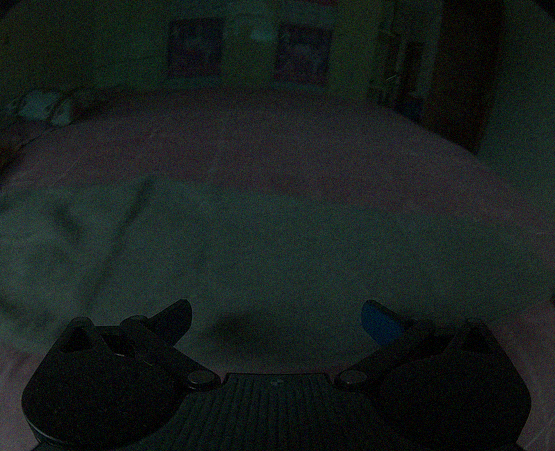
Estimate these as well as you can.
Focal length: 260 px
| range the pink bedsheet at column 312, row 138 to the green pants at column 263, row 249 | 349 mm |
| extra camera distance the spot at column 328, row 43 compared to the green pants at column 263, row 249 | 1222 mm |
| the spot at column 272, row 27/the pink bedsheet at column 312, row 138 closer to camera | the pink bedsheet at column 312, row 138 |
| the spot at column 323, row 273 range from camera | 207 mm |
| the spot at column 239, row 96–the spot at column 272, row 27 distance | 1002 mm |
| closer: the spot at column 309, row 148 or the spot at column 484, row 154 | the spot at column 309, row 148 |
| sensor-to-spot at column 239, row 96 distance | 884 mm |
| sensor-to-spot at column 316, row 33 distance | 1394 mm |
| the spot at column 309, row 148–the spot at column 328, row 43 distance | 1611 mm |
